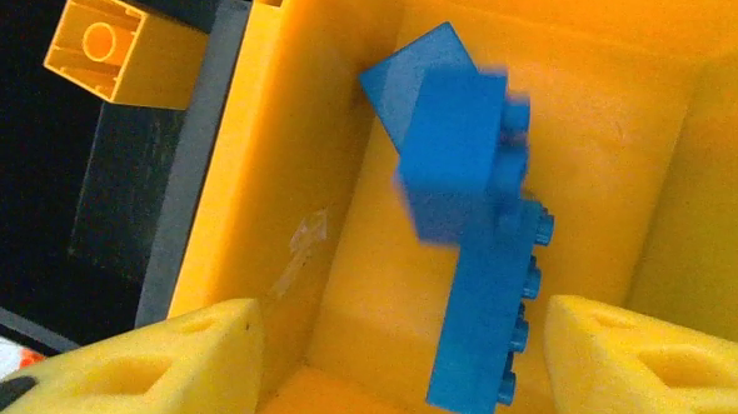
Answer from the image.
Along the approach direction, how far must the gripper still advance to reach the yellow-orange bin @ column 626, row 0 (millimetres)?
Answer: The yellow-orange bin @ column 626, row 0 is 58 millimetres ahead.
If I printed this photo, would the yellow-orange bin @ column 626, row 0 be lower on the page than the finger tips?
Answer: Nope.
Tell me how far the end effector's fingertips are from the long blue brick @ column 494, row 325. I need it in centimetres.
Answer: Around 5.4 centimetres to the long blue brick @ column 494, row 325.
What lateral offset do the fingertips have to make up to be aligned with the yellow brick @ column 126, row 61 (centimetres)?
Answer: Estimate: 8.8 centimetres to the left.
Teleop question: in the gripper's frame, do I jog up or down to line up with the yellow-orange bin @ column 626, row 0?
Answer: In gripper coordinates, the vertical direction toward the yellow-orange bin @ column 626, row 0 is up.
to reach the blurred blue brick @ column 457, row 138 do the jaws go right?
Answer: yep
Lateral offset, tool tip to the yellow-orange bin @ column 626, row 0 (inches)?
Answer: Close to 2.2 inches to the right.
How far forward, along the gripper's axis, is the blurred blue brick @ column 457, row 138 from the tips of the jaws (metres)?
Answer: Something like 0.053 metres.
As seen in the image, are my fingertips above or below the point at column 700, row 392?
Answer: In the image, the fingertips are above the point at column 700, row 392.
